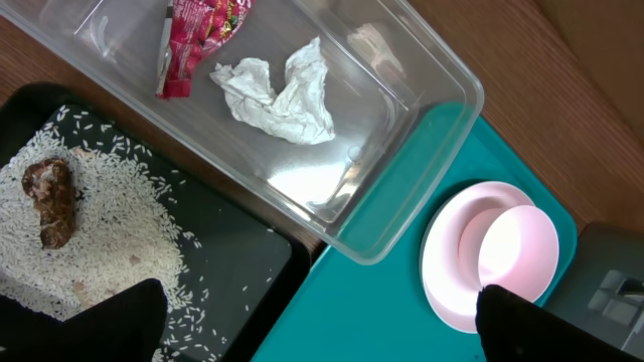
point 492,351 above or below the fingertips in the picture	below
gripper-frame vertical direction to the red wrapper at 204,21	up
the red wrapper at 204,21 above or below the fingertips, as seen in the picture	above
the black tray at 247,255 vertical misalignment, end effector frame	13.9 centimeters down
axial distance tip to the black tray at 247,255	19.1 centimeters
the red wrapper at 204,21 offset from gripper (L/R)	10.1 centimeters left
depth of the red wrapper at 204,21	27.7 centimeters
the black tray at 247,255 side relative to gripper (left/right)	left
